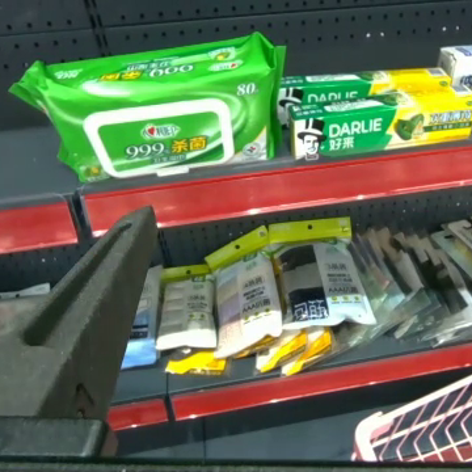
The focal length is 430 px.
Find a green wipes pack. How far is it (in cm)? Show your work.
Location: (160, 112)
Edge pixels: (52, 124), (276, 94)
Apparent size = sqrt((276 - 52)^2 + (124 - 94)^2) = 226 px
Actual size ≈ 18.6 cm
Depth = focal length * actual size / apparent size = 430 * 18.6 / 226 = 35.4 cm
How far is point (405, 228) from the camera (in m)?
1.04
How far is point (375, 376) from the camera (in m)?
0.92
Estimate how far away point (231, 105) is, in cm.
36.2
